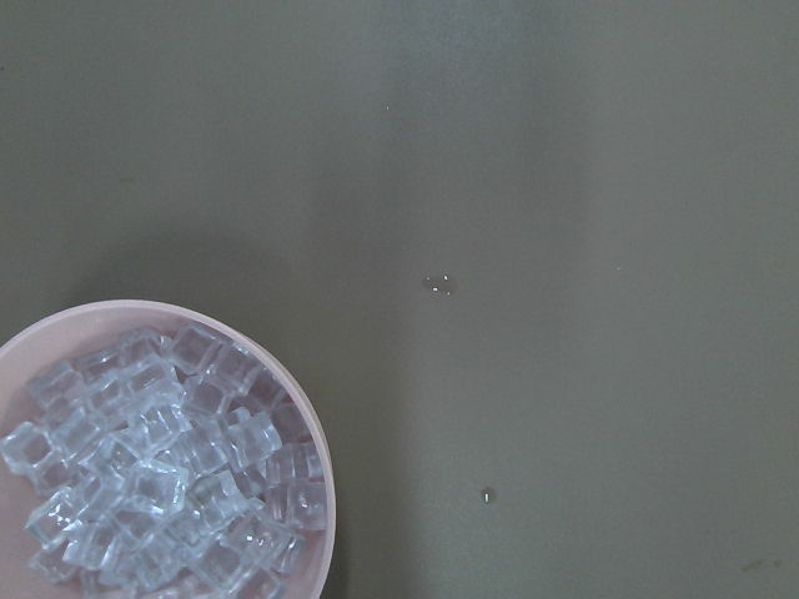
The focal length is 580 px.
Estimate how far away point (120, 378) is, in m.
0.318
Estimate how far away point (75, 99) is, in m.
0.381
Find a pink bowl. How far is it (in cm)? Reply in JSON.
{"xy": [76, 331], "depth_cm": 30.3}
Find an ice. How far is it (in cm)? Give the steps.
Location: (254, 437)
Edge pixels: (232, 449), (275, 429)
Apparent size = √((275 - 232)² + (449 - 429)²) = 47 px
Actual size ≈ 2.5 cm
Depth = focal length × actual size / apparent size = 580 × 2.5 / 47 = 30.9 cm
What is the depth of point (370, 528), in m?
0.365
